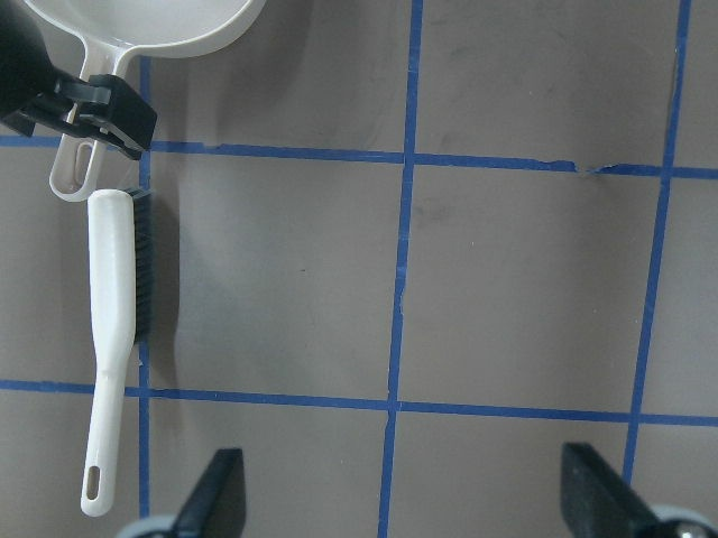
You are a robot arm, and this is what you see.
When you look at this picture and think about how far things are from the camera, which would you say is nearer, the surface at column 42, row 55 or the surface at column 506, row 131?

The surface at column 42, row 55.

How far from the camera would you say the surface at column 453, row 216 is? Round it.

About 48 centimetres.

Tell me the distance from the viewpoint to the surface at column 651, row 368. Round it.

About 50 centimetres.

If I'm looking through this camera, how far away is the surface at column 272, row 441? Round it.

About 52 centimetres.

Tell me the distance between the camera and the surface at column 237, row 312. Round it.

About 50 centimetres.

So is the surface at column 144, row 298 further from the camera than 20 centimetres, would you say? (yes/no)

Yes.

